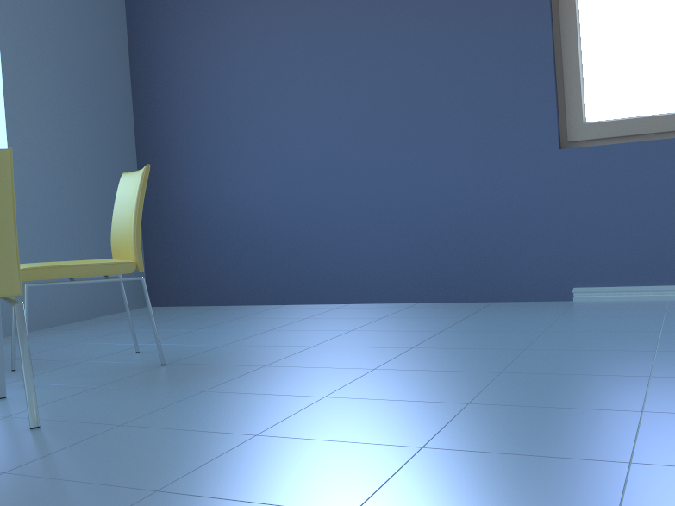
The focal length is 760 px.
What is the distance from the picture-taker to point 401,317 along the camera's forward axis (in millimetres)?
3449

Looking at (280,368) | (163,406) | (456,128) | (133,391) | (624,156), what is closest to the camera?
(163,406)

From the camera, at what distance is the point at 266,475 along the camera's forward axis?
4.74 feet

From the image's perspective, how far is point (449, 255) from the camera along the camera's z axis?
3.85 metres

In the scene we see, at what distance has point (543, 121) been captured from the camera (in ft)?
11.8

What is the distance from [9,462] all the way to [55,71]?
9.57ft

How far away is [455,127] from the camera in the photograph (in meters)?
3.78

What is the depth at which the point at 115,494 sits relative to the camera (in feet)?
4.57

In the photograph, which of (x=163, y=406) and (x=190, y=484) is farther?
(x=163, y=406)

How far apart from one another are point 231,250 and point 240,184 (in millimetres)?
386

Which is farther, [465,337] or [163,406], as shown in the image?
[465,337]

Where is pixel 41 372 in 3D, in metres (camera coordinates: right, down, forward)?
(-1.04, 0.42, 2.67)

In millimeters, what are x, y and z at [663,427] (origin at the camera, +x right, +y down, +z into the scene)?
(661, 355, 1581)

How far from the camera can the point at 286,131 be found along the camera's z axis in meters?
4.18

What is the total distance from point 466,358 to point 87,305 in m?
2.52

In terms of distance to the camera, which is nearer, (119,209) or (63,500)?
(63,500)

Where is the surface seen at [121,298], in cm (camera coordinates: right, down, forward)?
(-126, 27, 446)

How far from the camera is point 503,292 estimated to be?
3.75 m

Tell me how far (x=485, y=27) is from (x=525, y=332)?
1.62m

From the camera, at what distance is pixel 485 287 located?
12.4 feet

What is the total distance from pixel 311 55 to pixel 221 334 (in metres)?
1.66

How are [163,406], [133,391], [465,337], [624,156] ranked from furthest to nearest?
[624,156]
[465,337]
[133,391]
[163,406]

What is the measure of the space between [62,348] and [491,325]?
1.78 meters
